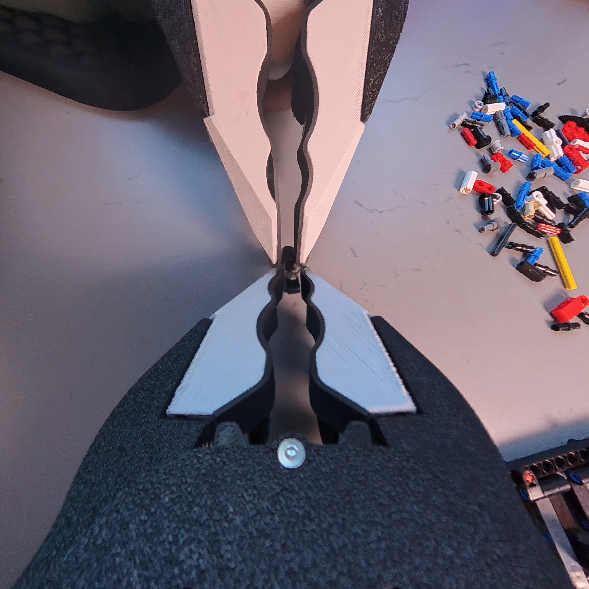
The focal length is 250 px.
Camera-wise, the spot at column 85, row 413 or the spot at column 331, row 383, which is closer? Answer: the spot at column 331, row 383
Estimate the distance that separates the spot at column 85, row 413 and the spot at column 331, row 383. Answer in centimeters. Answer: ~14.7 centimeters
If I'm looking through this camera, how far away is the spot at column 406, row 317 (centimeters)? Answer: ~16.2 centimeters
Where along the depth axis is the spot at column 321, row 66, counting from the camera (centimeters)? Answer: ~9.3 centimeters
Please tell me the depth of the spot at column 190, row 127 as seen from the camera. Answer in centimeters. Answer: ~18.5 centimeters
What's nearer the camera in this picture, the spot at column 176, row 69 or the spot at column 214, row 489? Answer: the spot at column 214, row 489
